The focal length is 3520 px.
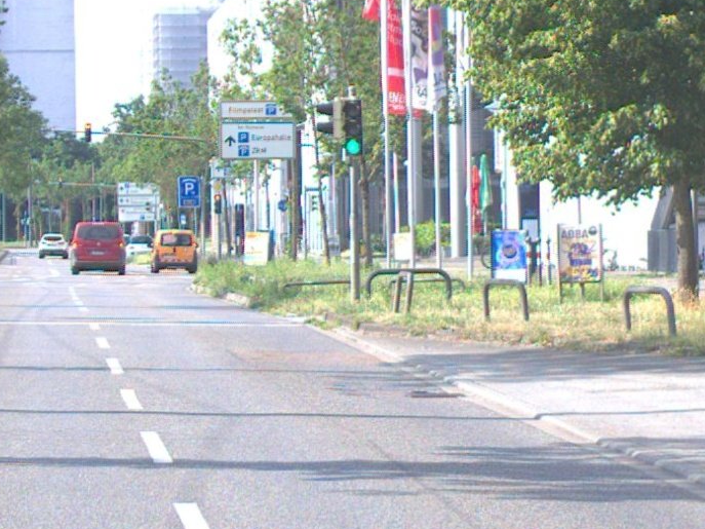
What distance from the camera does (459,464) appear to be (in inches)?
830

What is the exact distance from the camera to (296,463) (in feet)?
68.5

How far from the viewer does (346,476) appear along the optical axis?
20.1m

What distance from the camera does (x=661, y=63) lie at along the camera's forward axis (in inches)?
1546

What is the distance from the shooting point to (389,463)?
21.0 metres

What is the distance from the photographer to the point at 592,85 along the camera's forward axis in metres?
38.7

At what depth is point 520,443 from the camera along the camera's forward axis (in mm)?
23667

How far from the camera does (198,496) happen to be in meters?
18.7

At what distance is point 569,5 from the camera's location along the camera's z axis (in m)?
40.1
